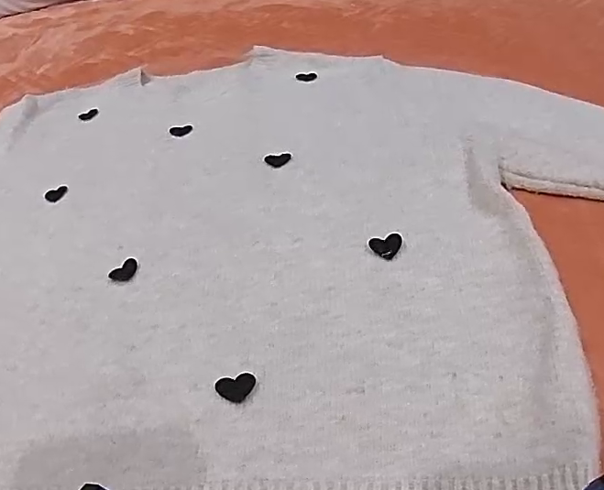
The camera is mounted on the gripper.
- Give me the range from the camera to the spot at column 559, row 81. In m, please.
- 0.53 m from the camera.
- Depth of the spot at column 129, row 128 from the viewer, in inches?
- It's roughly 21 in from the lens.
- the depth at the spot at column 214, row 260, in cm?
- Estimated at 37 cm.
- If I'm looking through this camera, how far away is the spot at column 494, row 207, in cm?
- Its depth is about 38 cm.
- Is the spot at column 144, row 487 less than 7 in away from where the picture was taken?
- no
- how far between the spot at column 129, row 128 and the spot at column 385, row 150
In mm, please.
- ~248 mm
